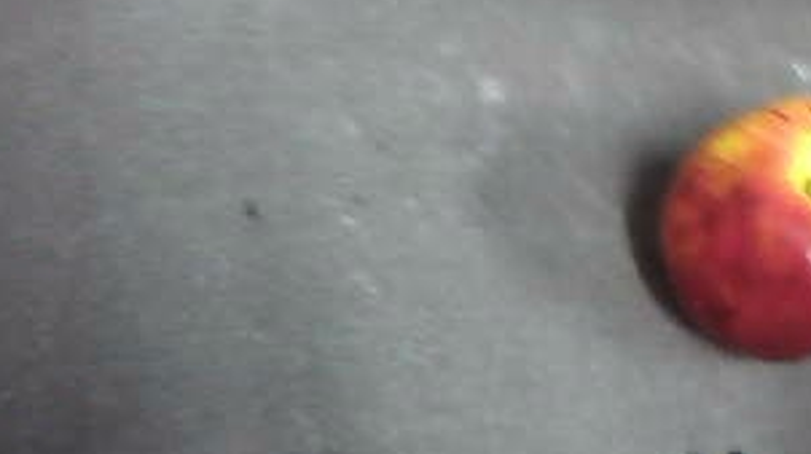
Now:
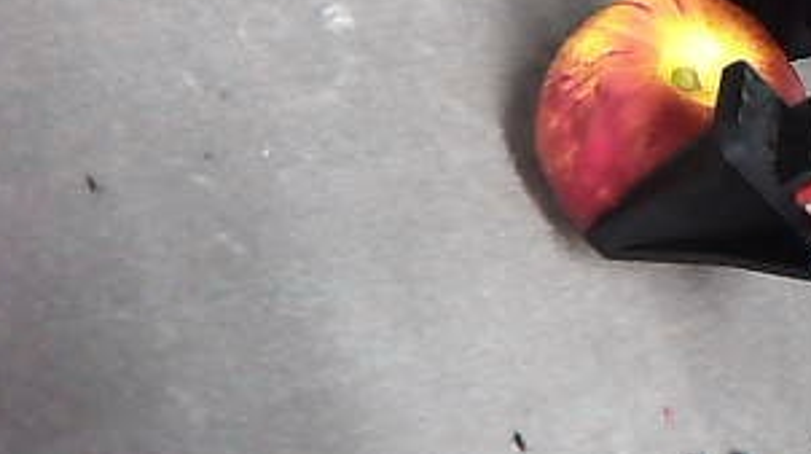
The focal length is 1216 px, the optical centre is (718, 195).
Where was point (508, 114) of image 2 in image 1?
[632, 201]
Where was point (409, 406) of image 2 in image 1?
out of view
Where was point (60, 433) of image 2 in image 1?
[189, 438]
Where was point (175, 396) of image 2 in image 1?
[298, 419]
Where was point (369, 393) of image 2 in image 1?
[474, 445]
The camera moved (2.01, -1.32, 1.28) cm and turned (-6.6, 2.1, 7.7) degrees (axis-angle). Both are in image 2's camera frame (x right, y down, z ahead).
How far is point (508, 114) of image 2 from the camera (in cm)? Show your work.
Match in image 1: (632, 201)
Lens distortion: small
Without the rotation = (632, 201) rotated by (6.6, -2.1, -7.7) degrees = (579, 75)
Disparity in x = 579 - 508 = 71 px
Pixels from centre = 579 - 718 = -139 px
Depth = (focal length * move right - pixels from centre * move ahead) / disparity = (1216 * 2.01 - (-139) * 1.28) / 71 = (2444.16 - (-177.92)) / 71 = 2622.08 / 71 = 36.9 cm
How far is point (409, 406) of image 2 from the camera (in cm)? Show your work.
Match in image 1: out of view, so can't triangulate
Estimated depth ≈ 31.4 cm
